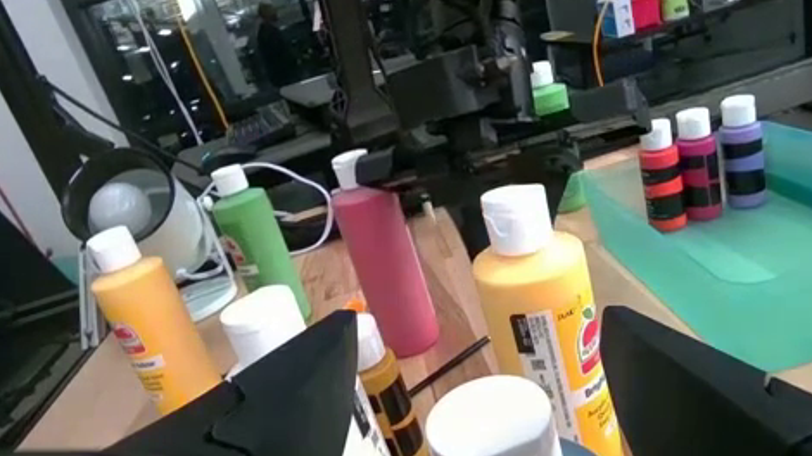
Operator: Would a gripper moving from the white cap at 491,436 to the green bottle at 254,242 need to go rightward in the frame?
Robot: no
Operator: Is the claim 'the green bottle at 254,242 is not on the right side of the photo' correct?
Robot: yes
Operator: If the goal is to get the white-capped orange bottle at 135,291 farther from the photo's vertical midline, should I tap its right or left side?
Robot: right
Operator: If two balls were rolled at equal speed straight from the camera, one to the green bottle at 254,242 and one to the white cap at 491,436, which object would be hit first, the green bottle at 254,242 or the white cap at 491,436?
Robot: the white cap
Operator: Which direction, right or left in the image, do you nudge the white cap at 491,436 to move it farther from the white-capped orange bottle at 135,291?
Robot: right
